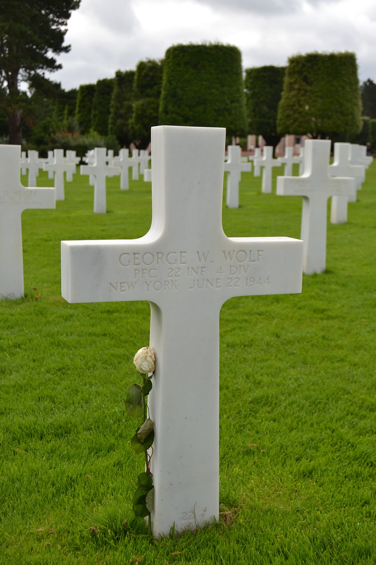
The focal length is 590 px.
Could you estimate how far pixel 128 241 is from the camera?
2271 millimetres

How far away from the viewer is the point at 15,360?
437cm

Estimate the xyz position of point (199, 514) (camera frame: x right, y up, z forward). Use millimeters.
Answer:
(47, -976, 2471)

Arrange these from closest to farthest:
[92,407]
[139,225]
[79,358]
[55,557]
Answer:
[55,557]
[92,407]
[79,358]
[139,225]

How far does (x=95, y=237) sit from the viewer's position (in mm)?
9586

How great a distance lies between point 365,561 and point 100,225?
9.24 m

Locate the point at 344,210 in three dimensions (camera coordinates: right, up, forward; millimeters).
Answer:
(3092, 1428, 11602)

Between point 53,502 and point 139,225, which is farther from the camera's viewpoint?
point 139,225

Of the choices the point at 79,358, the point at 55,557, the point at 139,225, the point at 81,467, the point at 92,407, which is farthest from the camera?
the point at 139,225

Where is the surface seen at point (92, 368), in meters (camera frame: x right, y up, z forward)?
(-0.70, -0.63, 4.28)

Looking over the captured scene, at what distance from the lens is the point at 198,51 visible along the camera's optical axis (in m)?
27.1

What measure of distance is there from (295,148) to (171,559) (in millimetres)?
43260

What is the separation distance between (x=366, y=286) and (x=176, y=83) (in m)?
22.6

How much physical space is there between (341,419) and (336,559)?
1404 mm

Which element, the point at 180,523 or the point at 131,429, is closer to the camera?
the point at 180,523

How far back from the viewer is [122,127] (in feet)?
113

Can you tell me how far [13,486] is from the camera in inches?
109

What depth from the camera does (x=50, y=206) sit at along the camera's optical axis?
5.96 m

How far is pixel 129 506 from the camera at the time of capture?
2.56m

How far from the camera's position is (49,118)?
33.6m

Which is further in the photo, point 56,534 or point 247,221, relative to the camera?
point 247,221

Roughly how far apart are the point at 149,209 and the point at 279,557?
11.7m

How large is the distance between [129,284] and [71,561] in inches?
43.0
